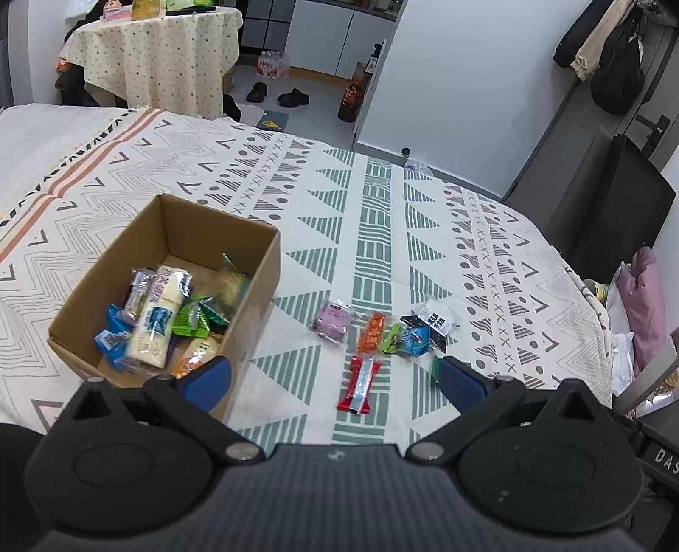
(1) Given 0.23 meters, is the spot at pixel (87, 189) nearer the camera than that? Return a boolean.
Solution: false
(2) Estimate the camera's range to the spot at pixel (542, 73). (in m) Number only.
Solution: 1.035
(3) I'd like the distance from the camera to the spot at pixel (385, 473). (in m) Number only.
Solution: 0.053
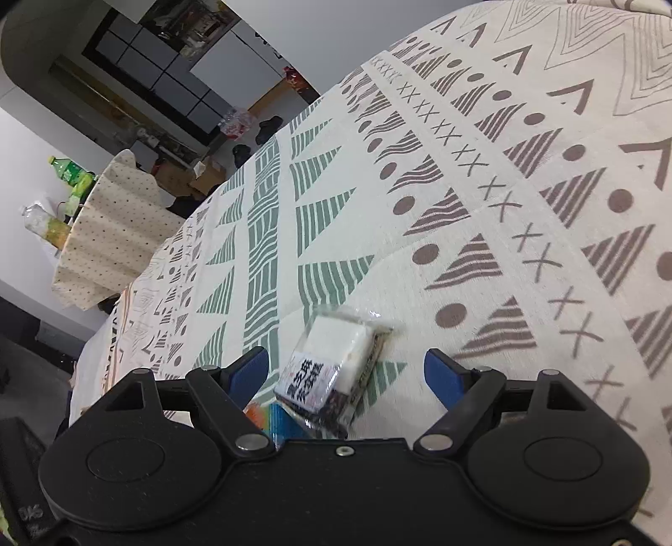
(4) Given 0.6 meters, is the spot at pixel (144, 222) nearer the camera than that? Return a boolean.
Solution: false
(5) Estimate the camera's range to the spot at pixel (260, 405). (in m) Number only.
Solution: 0.220
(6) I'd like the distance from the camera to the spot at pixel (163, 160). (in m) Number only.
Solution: 2.348
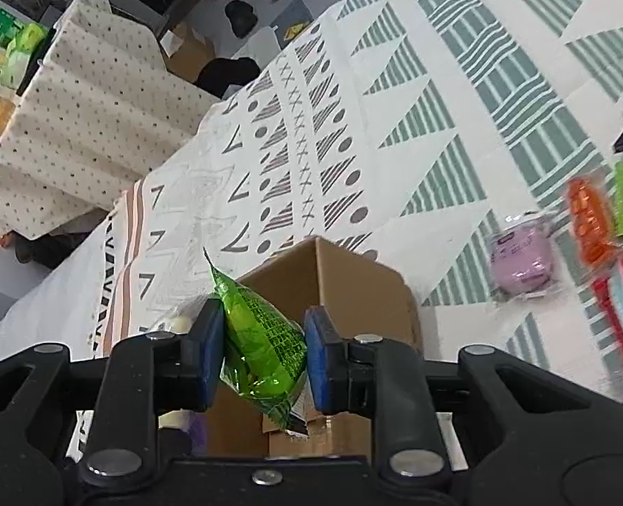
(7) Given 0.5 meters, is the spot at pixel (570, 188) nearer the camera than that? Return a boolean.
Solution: true
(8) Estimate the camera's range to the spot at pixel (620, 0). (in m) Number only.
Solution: 0.306
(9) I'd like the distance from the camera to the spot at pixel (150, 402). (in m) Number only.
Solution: 0.073
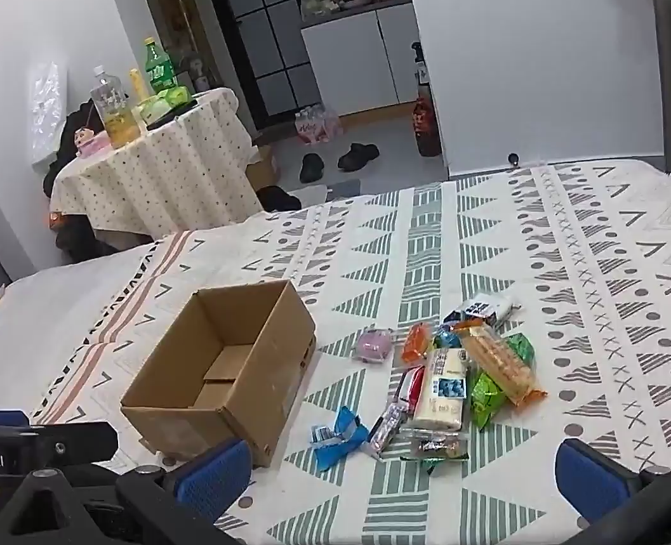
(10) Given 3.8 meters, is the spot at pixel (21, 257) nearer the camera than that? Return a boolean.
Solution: true
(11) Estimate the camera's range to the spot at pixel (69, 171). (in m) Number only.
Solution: 1.213
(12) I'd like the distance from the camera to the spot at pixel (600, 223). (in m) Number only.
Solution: 0.629
